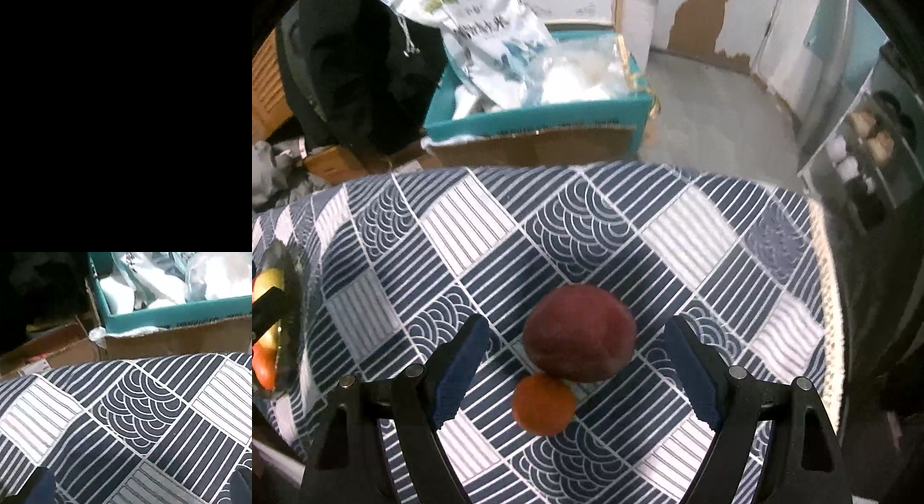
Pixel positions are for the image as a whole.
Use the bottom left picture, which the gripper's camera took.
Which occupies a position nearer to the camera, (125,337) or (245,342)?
(125,337)

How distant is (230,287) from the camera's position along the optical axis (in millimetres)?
432

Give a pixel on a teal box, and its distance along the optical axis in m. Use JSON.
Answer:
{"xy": [186, 313], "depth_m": 0.400}

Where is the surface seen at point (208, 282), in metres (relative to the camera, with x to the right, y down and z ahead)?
(0.145, -0.173, 0.430)

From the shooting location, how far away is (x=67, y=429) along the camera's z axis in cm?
24.3

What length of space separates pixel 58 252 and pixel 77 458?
0.39 m

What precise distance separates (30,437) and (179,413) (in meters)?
0.15

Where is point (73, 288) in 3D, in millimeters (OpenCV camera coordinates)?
(-115, -196, 537)

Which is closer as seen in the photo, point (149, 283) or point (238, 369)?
point (238, 369)

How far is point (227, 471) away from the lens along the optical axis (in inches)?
8.88

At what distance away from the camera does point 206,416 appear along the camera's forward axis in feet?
0.84

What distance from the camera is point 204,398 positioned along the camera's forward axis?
0.26 metres

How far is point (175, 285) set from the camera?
1.449ft

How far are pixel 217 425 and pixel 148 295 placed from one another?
284 mm

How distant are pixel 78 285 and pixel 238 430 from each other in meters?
0.43

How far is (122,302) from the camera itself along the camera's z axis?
45.5cm

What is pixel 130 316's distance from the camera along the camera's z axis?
38.9 cm

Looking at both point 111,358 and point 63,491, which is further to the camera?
point 111,358
